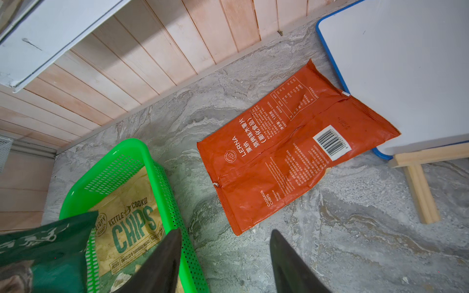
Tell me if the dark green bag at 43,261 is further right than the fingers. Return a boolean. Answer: False
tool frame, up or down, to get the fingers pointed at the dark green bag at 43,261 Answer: Down.
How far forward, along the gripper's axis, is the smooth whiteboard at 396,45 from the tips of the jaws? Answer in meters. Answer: 0.264 m.
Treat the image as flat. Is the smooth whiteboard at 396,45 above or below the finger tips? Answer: Above.
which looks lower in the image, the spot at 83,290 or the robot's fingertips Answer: The spot at 83,290.
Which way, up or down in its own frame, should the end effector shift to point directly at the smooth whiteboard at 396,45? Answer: Up.
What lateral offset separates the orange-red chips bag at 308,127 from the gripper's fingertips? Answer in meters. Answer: Right: 0.144 m.
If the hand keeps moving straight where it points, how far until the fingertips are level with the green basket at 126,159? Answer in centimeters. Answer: 25.9 cm.
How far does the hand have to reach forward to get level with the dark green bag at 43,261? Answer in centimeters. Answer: 7.5 cm.
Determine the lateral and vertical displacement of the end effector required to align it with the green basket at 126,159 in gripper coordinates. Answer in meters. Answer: Left: 0.231 m, then down: 0.110 m.
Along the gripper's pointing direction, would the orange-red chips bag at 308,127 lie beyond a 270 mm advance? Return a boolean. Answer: False
